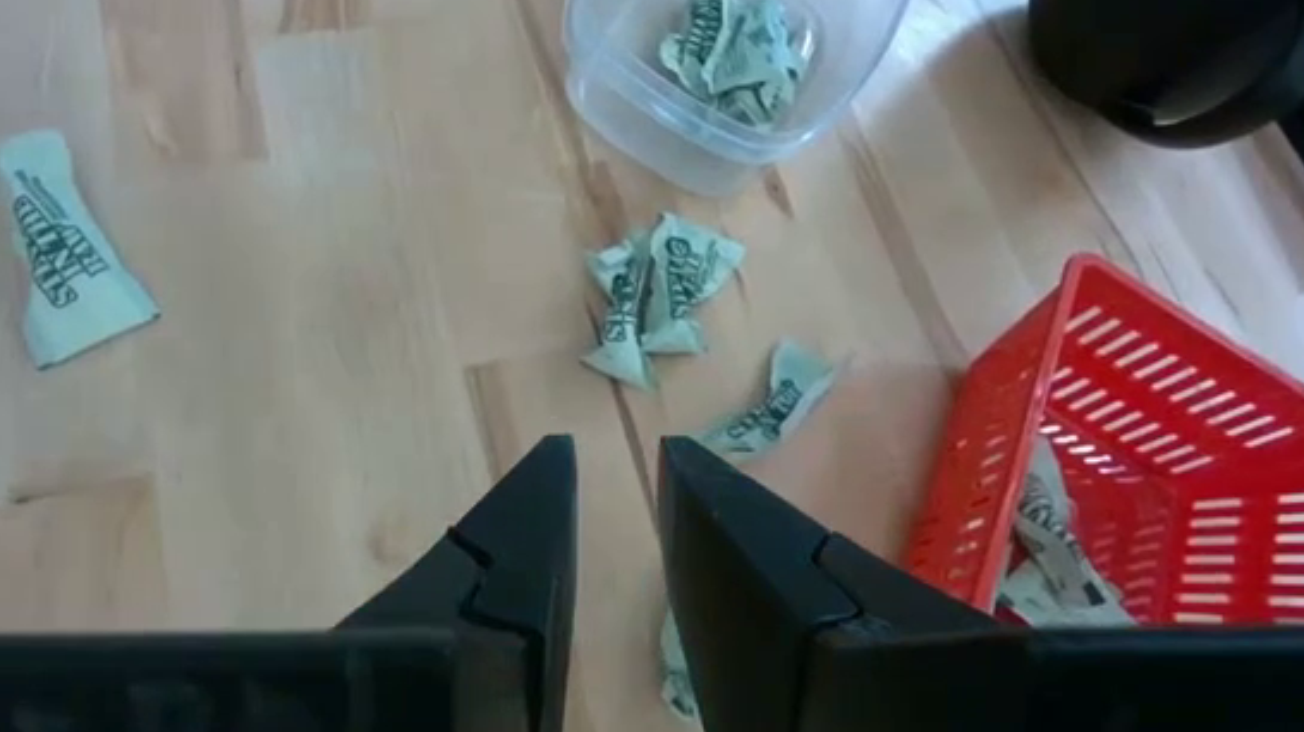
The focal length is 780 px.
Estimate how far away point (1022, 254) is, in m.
0.301
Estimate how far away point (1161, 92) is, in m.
0.300
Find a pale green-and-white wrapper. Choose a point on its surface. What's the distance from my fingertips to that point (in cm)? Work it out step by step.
Where the fingertips would meet: pixel (635, 477), depth ≈ 10.9 cm
Pale green-and-white wrapper: pixel (89, 300), depth ≈ 21.3 cm
Forward = object depth - fingertip depth = 21.3 - 10.9 = 10.4 cm
Right of the fingertips ≈ -13.9 cm
Down from the fingertips ≈ -3.1 cm
Distance = √(forward² + right² + down²) = √(10.4² + (-13.9)² + (-3.1)²) = 17.6 cm
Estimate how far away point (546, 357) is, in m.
0.242
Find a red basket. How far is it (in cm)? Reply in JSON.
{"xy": [1190, 434], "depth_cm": 25.5}
